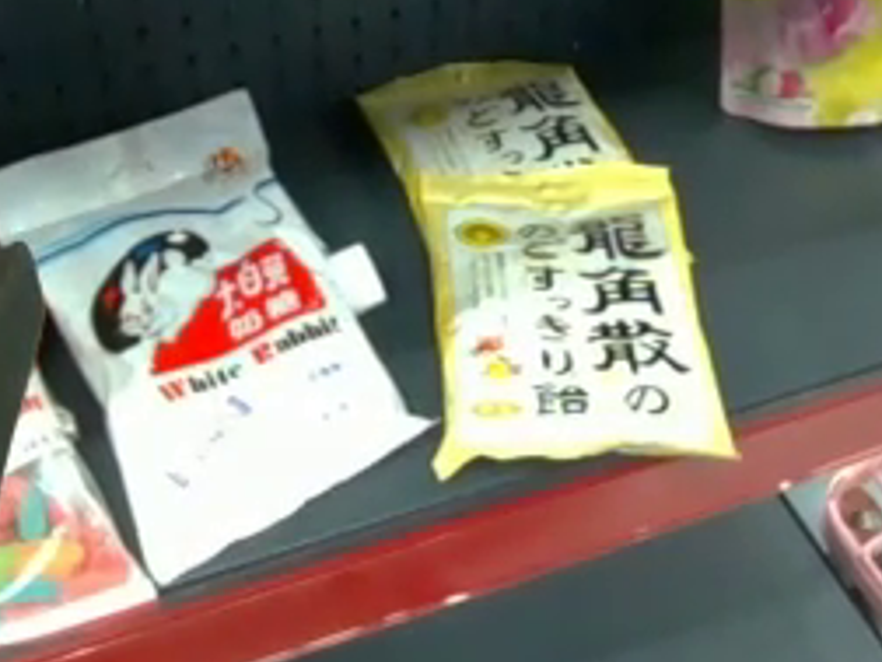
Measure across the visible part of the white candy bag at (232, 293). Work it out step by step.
True size: about 12.2 cm
Edges: (85, 374), (319, 247)
Size in the image = sqrt((319 - 85)^2 + (374 - 247)^2) = 266 px
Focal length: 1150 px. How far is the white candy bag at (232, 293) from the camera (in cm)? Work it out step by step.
Depth = focal length * true size / size in the image = 1150 * 12.2 / 266 = 52.7 cm
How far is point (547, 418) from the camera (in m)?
0.51
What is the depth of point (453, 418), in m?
0.51
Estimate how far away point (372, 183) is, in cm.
63.8
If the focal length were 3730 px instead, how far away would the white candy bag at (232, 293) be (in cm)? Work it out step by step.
Depth = focal length * true size / size in the image = 3730 * 12.2 / 266 = 171.1 cm
